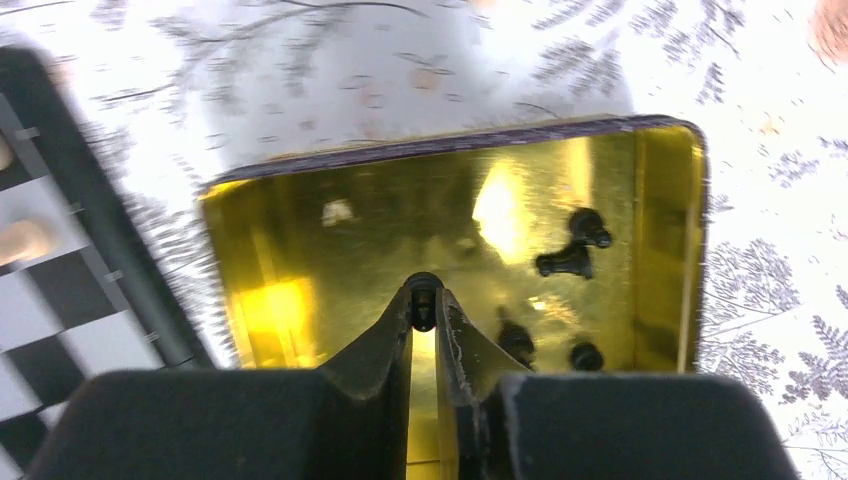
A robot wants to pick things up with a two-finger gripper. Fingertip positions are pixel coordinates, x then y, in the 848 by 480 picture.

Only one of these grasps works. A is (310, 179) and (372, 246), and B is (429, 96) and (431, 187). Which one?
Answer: B

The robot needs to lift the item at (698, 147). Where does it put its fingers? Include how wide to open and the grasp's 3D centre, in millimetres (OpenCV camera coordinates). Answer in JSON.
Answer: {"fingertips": [[450, 105], [455, 174]], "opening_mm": 26, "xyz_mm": [9, -40, 164]}

